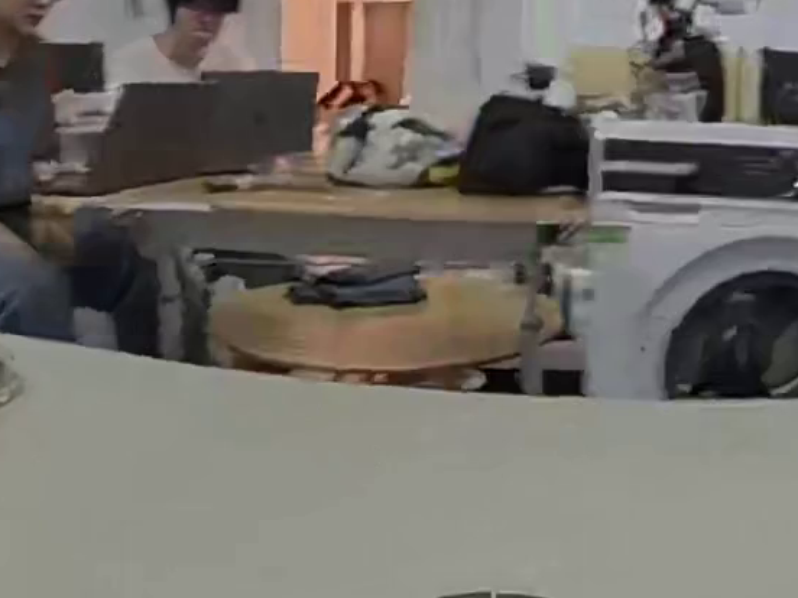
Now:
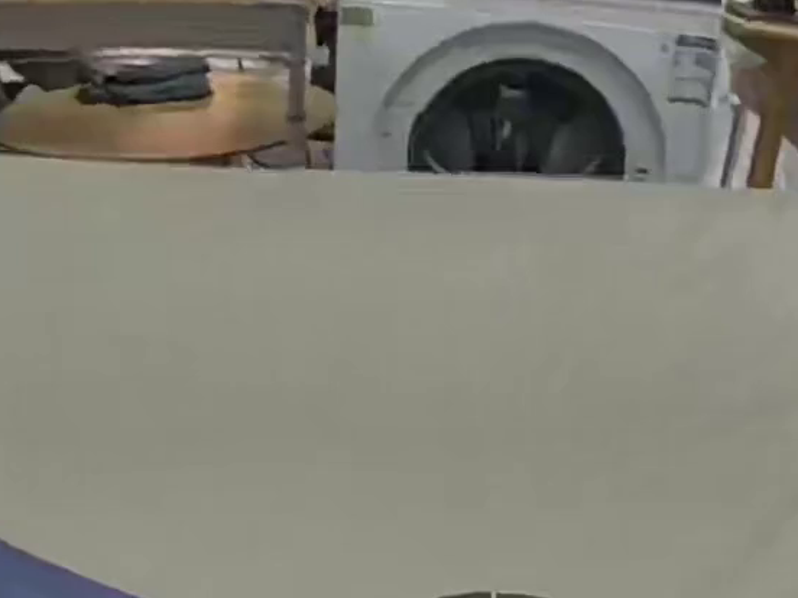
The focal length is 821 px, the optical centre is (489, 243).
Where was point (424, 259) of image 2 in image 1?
[772, 503]
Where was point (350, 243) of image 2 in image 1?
[691, 487]
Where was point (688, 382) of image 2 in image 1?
out of view
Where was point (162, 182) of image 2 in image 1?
[461, 416]
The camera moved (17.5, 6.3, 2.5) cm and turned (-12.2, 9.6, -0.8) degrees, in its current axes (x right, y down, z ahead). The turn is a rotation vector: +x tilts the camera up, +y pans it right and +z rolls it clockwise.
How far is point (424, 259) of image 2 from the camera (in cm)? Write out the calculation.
Same point in image 1: (772, 503)
Lens distortion: too large to triangulate
Estimated depth ~ 67.6 cm
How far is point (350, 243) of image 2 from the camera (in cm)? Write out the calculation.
Same point in image 1: (691, 487)
Lens distortion: too large to triangulate
Estimated depth ~ 70.3 cm
